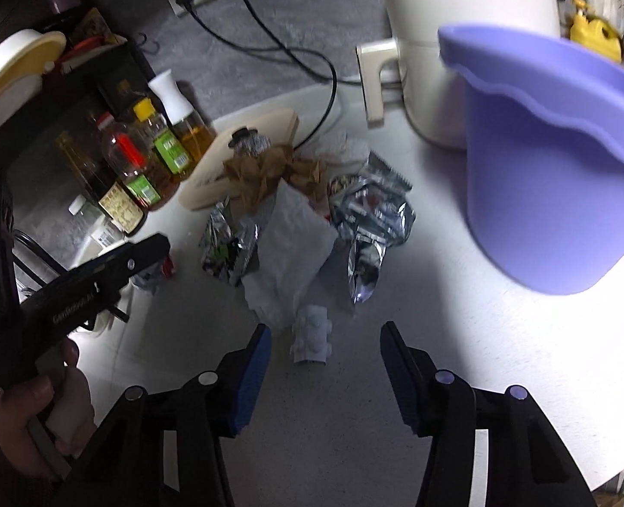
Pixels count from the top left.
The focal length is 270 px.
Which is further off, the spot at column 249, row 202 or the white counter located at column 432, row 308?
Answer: That would be the spot at column 249, row 202.
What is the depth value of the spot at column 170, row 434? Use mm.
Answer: Looks like 176 mm.
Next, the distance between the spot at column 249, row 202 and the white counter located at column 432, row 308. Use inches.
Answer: Estimated: 8.5 in.
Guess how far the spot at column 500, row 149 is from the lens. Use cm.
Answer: Roughly 10.5 cm.
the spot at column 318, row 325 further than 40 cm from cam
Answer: No
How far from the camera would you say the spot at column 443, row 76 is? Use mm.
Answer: Roughly 196 mm.
